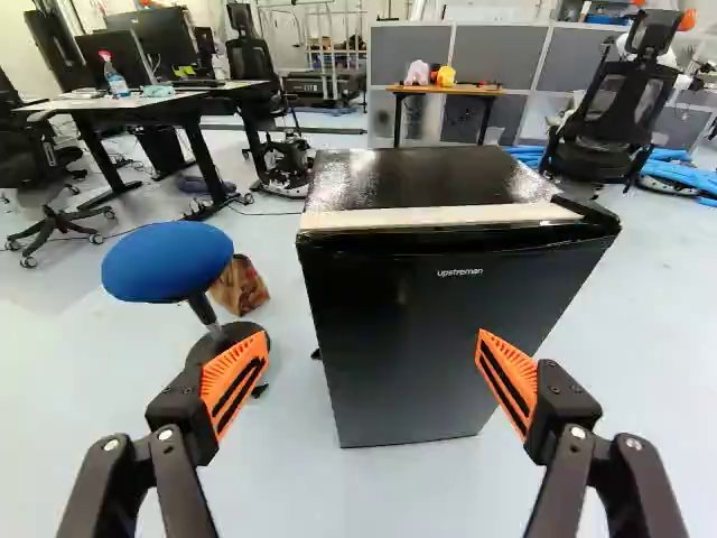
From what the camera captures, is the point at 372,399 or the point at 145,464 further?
the point at 372,399

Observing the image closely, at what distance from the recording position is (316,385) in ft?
3.456

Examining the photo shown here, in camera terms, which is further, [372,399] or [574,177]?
[574,177]

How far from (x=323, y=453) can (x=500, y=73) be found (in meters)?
3.336

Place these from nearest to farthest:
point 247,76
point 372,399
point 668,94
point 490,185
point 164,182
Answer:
point 490,185 → point 372,399 → point 668,94 → point 247,76 → point 164,182

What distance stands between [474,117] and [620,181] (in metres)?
1.586

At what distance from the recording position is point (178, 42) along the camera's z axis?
1.604m

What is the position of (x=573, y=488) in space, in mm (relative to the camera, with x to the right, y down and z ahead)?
(67, 68, 86)

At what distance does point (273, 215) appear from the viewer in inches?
81.90

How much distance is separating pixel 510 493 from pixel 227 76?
3.043 metres

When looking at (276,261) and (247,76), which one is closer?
(276,261)

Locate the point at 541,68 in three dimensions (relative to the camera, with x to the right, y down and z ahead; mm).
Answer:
(1609, -1987, 2460)

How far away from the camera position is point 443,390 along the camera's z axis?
660mm

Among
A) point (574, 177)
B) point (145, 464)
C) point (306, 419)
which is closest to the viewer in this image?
point (145, 464)

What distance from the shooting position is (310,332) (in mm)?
1245

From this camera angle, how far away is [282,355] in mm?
1149

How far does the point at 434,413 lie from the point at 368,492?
32.8 cm

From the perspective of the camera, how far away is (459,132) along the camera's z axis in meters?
2.912

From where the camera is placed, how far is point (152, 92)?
1.482 metres

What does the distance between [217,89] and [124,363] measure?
161.5 centimetres

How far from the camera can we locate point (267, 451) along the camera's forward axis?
34.50 inches

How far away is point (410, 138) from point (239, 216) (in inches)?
84.93

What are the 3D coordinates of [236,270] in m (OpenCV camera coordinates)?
(-0.580, -0.042, 1.162)
